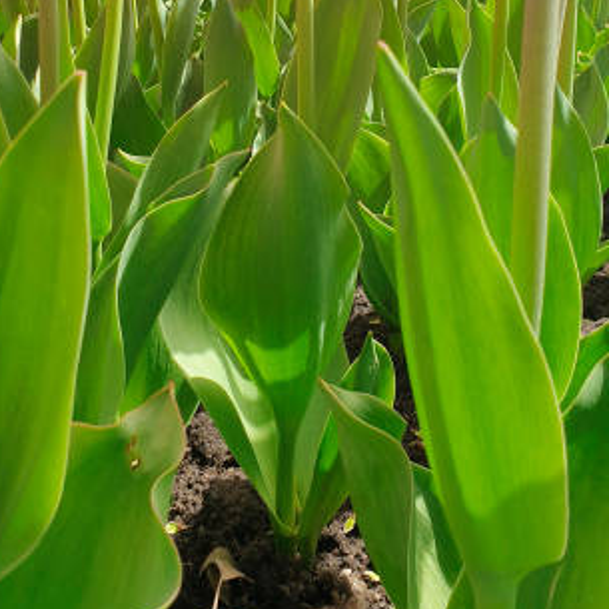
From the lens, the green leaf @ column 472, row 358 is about 0.478 meters away.
